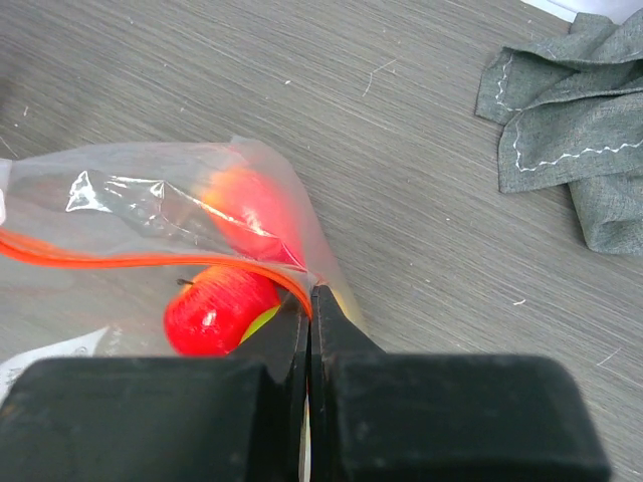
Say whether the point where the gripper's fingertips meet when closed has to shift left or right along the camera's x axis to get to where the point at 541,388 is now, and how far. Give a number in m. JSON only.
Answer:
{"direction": "right", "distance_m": 0.021}

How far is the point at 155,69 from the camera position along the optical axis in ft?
1.35

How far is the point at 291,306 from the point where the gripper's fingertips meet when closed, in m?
0.03

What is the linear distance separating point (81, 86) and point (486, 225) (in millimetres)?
436

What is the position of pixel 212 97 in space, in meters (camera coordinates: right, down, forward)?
(-0.107, -0.152, 0.405)

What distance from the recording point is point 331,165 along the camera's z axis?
0.39m

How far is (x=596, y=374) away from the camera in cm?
35.5

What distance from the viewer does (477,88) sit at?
409 millimetres

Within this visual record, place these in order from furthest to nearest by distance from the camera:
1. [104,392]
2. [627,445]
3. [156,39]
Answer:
[156,39] → [627,445] → [104,392]

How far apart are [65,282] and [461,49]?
1.521ft

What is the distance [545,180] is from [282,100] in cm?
26.8

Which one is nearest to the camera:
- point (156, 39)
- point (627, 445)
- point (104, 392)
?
point (104, 392)

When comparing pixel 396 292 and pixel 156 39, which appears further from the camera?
pixel 156 39

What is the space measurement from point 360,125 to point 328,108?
0.122ft

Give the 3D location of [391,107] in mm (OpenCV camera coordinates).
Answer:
(77, -141, 404)

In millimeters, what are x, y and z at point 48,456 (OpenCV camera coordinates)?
(-20, 16, 29)

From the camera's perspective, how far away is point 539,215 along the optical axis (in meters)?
0.38

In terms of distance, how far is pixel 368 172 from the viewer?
1.283 feet

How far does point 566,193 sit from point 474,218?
9.7cm

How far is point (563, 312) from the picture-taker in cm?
36.5

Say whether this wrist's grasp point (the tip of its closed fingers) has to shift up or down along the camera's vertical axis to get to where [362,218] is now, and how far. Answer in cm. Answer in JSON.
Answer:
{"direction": "up", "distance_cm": 4.4}

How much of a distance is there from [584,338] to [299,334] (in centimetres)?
37.2

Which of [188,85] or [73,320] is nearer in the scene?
[73,320]

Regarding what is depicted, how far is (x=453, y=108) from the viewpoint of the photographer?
15.93 inches

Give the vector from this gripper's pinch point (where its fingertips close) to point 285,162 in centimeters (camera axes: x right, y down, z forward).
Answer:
(-2.8, -10.0, 24.2)

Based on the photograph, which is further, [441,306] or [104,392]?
[441,306]

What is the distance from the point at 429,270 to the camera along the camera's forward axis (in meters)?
0.37
